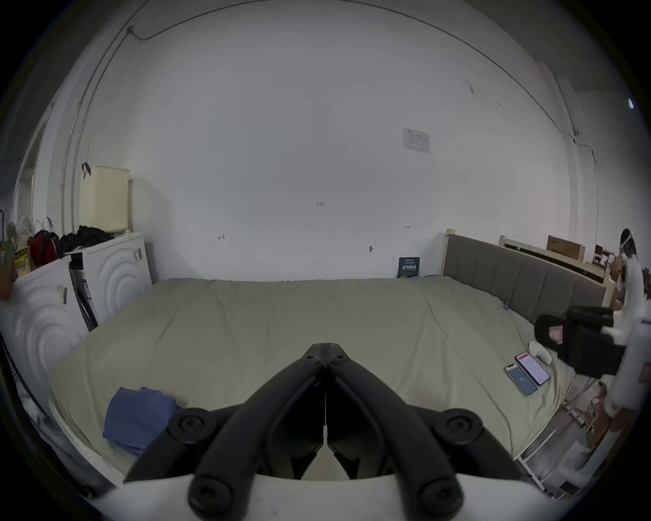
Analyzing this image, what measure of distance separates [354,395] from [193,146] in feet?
4.968

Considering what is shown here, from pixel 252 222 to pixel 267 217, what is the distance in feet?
0.335

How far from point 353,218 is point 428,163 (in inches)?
28.25

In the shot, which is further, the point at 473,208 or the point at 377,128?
the point at 473,208

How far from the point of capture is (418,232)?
1269 mm

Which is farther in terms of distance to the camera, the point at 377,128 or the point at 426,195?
the point at 426,195

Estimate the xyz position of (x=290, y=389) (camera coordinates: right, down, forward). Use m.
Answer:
(-0.014, 0.051, 0.065)

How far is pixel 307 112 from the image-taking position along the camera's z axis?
99.3cm

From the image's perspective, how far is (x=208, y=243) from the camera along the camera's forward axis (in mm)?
1130

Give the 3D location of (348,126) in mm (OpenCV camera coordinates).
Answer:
(145, -874, 1043)

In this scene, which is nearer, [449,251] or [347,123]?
[347,123]

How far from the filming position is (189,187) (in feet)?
3.345

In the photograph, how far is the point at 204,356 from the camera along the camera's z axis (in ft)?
1.544

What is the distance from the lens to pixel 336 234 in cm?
121.1

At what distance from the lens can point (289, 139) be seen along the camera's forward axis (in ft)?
3.383

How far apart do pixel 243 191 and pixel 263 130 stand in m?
0.417

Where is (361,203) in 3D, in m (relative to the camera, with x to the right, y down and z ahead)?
(0.232, -0.372, 1.179)

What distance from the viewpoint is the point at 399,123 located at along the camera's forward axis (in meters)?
1.060

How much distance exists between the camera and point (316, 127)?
3.368ft

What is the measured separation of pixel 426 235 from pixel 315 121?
109.7cm

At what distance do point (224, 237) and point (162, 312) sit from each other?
2.072 ft
